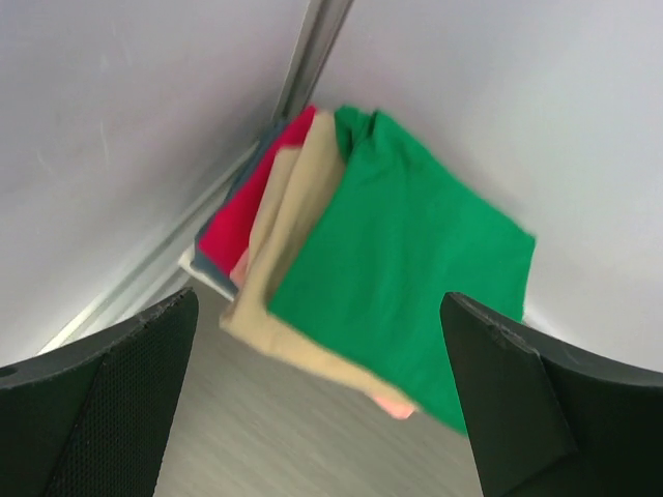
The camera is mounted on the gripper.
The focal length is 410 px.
Of the two, the point at (109, 213) and the point at (55, 343), which is closest to the camera?
The closer one is the point at (109, 213).
Give me the range from the camera to the point at (35, 39). (in centimetres) Round it.
Its depth is about 15 cm.
The point at (51, 22) is how far from the camera (centimetres)? Round it.
Its depth is about 15 cm.
the depth at the point at (606, 236) (centimetres)? Round it.
I'd estimate 38 cm.
How far away from the viewer does the point at (607, 376) sit (centimetres)? Round it.
Close to 7 cm.
Tell me the distance from the viewpoint to the point at (457, 171). (in centimetres) Round it.
Estimated at 44 cm.
Between the point at (35, 39) and the point at (109, 213), what's the distance (centimetres)? Round it.
Best guess: 17 cm.
